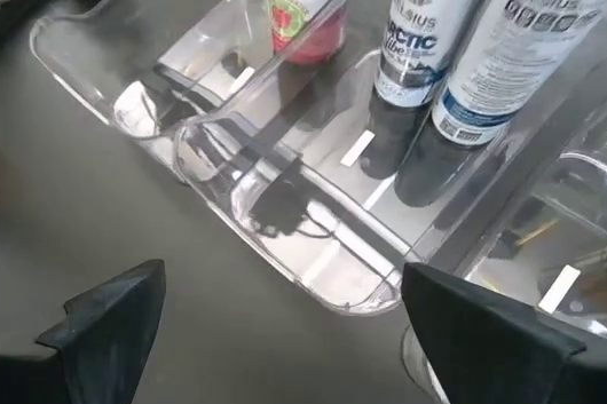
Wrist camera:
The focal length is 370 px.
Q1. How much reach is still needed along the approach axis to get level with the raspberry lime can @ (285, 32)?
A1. About 26.0 cm.

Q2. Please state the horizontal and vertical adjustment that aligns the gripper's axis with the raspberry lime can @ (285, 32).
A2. 2.0 cm right / 8.6 cm up.

